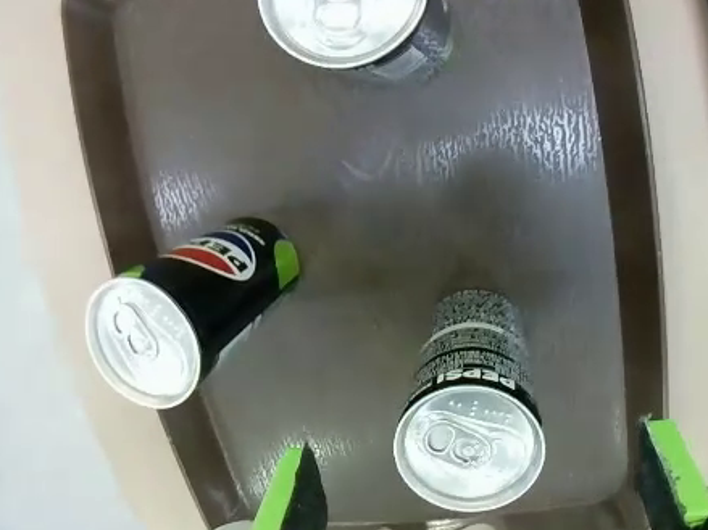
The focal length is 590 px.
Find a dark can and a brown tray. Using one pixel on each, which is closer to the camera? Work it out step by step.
Dark can: at (468, 434), depth ≈ 19.1 cm
Brown tray: at (497, 174), depth ≈ 28.4 cm
Compare the depths: 19.1 < 28.4
Answer: dark can
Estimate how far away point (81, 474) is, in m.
0.38
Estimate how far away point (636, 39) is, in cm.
26.1
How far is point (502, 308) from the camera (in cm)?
28.0
